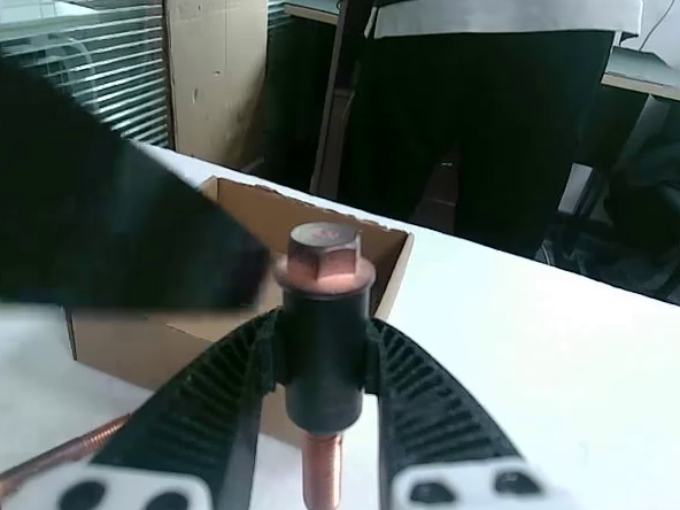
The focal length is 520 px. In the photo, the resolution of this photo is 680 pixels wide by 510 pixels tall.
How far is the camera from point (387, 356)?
0.383 feet

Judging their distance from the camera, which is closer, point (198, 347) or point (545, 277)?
point (198, 347)

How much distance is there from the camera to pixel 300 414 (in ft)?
0.44

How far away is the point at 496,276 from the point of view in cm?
42.9

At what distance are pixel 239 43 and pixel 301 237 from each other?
1.44 meters

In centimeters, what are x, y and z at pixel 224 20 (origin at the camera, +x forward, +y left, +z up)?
(131.9, 29.4, 59.8)

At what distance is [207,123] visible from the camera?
4.648ft

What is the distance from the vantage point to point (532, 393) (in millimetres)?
321

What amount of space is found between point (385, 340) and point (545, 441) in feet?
0.69

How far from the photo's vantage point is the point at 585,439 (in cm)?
29.7

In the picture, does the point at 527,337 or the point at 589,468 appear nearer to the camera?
the point at 589,468

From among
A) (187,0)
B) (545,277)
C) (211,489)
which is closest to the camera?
(211,489)

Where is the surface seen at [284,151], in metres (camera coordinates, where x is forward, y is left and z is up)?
(1.884, 0.203, 0.379)

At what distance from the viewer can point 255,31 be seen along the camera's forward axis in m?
1.46

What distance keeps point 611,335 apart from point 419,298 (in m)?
0.14

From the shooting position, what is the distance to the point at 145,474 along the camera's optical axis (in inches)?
3.05

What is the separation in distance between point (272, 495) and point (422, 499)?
7.34 inches

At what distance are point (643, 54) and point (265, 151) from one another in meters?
1.45

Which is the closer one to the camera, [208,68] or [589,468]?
[589,468]

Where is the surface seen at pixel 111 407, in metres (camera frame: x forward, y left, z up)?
(0.263, 0.115, -0.077)

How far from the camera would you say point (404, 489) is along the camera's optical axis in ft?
0.24

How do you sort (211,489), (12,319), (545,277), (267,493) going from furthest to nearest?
(545,277) → (12,319) → (267,493) → (211,489)

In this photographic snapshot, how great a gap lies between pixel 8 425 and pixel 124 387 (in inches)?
2.09
